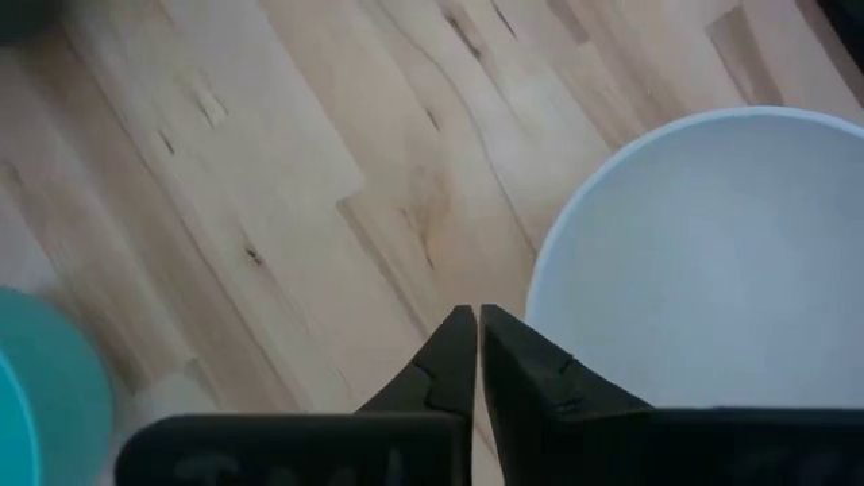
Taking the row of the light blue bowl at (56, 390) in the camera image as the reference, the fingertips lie above it.
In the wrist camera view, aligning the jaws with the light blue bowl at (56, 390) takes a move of 0.17 m left and 0.07 m down.
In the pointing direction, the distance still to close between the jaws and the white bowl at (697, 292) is 0.08 m.
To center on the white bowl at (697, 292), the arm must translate right.
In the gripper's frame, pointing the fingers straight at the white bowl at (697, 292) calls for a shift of 0.11 m right and 0.03 m down.
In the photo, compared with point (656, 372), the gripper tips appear higher.
